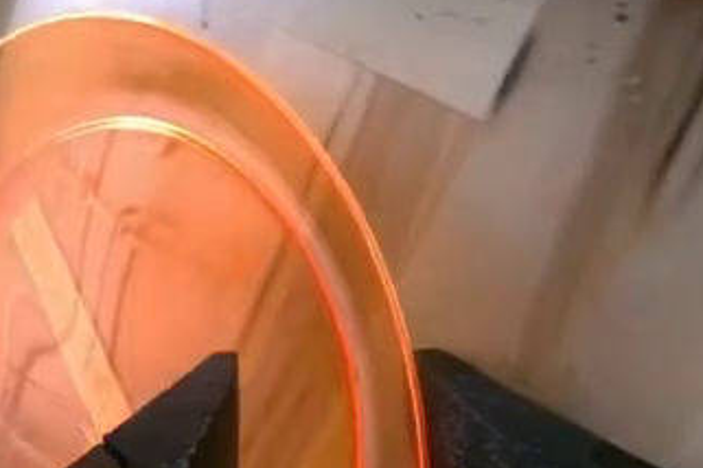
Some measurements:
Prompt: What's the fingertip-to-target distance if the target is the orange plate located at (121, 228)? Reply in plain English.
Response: approx 5.4 cm

